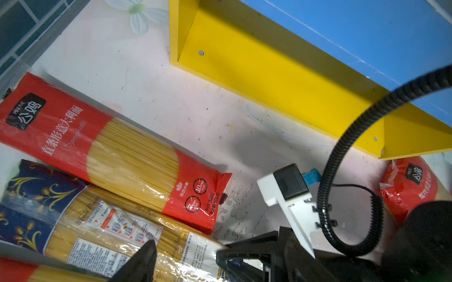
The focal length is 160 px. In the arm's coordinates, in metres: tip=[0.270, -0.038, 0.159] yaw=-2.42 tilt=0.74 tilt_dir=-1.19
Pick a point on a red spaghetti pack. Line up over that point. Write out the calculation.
Red spaghetti pack: pixel (50, 124)
Going straight down, the gripper lands at: (189, 216)
Offset right in the image ≈ -0.167 m
Offset up in the image ≈ 0.103 m
Image right, in the arm's axes = (cos(yaw), sin(yaw)) = (cos(-2.42), sin(-2.42)) = (-0.751, -0.661)
Image up, in the arm's axes = (-sin(yaw), cos(yaw)) = (0.661, -0.751)
Move = offset right · image right + offset up · image up = -0.167 · (-0.751, -0.661) + 0.103 · (0.661, -0.751) = (0.194, 0.033) m
New position = tip + move = (0.270, -0.038) + (0.194, 0.033) = (0.464, -0.005) m
Length of the move = √(0.194² + 0.033²) = 0.197 m
Lined up already (within 0.02 m)? 0.197 ≥ 0.02, so no
